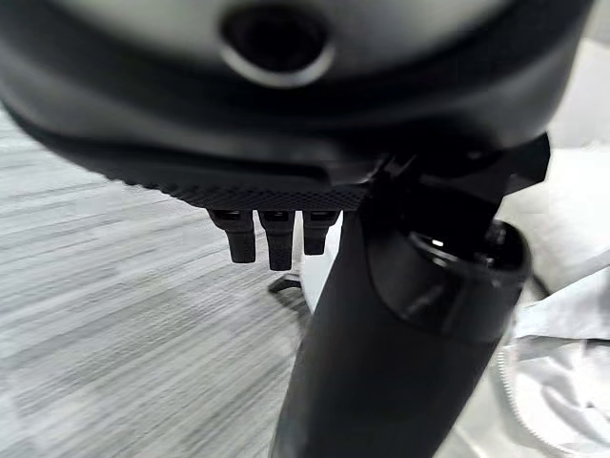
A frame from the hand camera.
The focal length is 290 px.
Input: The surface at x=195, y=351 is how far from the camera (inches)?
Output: 29.0
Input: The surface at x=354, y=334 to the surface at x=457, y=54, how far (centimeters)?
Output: 6.4
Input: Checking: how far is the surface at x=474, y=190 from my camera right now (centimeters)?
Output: 6.5
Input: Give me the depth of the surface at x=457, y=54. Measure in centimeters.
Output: 4.8
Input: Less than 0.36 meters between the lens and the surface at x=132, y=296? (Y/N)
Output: N.
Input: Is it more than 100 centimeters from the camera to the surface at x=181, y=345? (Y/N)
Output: N.
